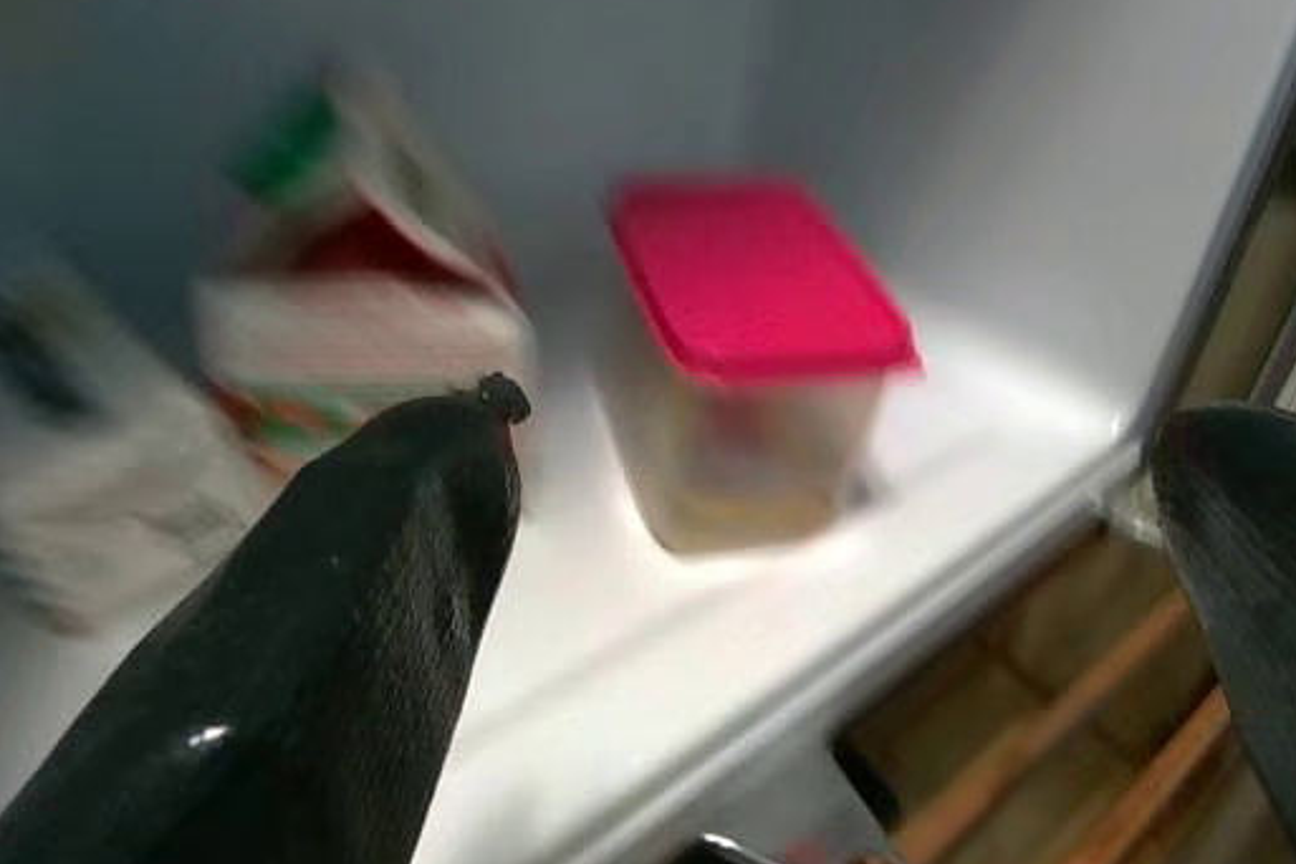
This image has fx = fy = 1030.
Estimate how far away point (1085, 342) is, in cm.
34.8
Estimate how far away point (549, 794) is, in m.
0.208
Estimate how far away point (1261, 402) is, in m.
0.318
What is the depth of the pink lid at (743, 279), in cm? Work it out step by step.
True span ≈ 6.3 cm
Edge pixels: (632, 284), (872, 274)
Span in the image = √((872 - 632)² + (284 - 274)²) = 240 px
Distance from the camera = focal length × true span / span in the image = 1030 × 6.3 / 240 = 27.0 cm
